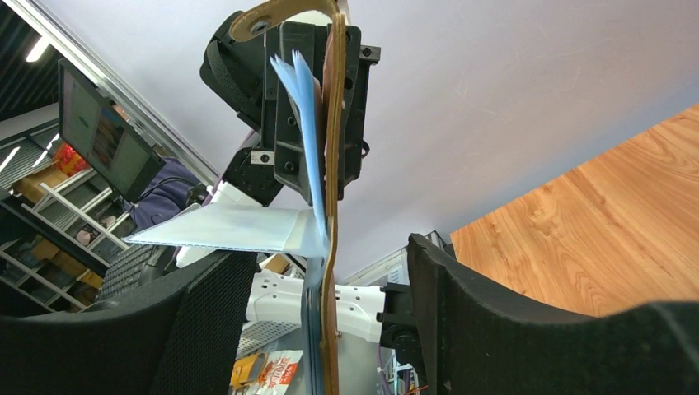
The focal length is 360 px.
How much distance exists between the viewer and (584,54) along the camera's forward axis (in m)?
0.588

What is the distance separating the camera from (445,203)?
75.3cm

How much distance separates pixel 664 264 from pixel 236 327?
534mm

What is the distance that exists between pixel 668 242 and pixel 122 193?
0.961 m

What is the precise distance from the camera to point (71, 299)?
12.845ft

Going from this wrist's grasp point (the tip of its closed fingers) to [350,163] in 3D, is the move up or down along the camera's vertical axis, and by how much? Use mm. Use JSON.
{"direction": "up", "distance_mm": 42}

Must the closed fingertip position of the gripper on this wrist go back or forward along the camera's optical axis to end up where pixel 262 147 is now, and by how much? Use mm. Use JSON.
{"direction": "forward", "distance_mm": 103}

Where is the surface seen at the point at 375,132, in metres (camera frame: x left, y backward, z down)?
(-0.057, -0.688, -0.123)

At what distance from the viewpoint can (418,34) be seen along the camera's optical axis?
596mm

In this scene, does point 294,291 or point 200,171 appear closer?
point 294,291

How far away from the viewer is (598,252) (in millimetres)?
501

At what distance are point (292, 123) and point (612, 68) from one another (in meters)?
0.631

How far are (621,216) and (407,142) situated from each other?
1.184ft

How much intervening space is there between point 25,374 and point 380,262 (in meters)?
0.811

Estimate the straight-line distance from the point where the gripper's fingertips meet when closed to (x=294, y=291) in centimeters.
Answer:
37.1

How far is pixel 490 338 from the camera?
0.065 metres

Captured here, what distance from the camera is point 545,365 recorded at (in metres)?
0.052

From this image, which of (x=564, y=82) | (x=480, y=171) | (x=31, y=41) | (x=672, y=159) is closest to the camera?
(x=672, y=159)

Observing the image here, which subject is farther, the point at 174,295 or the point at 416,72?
the point at 416,72

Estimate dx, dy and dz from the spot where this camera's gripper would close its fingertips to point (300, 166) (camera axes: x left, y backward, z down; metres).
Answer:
(0.024, -0.080, -0.038)

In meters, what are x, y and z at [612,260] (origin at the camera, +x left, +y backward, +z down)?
(-0.364, -0.479, 0.089)

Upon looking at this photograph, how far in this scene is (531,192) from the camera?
68.1 centimetres

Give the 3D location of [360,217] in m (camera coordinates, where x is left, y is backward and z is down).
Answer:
(-0.032, -0.789, 0.050)

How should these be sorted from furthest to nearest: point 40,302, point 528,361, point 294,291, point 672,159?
1. point 40,302
2. point 672,159
3. point 294,291
4. point 528,361

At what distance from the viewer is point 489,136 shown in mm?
672

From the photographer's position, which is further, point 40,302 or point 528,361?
point 40,302

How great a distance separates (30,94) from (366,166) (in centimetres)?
461.5
